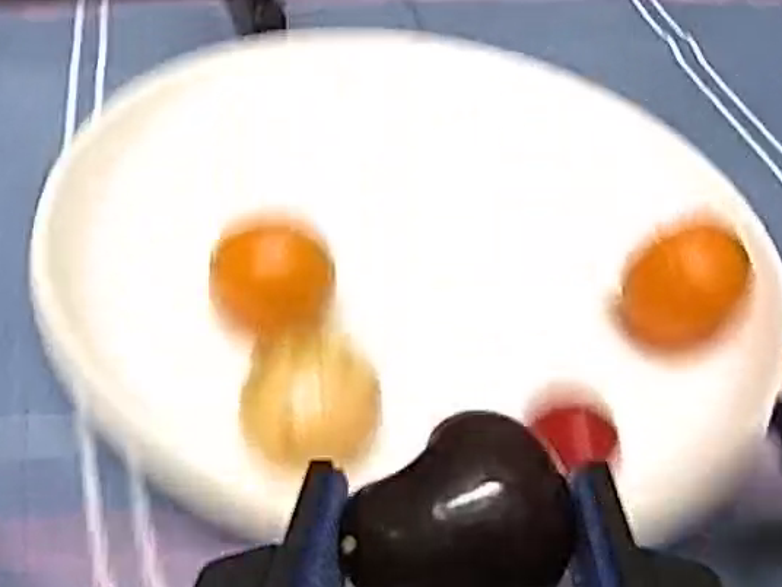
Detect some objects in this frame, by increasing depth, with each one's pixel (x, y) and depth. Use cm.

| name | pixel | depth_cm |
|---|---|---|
| pale yellow fruit | [308, 396] | 22.2 |
| red fruit | [577, 432] | 23.4 |

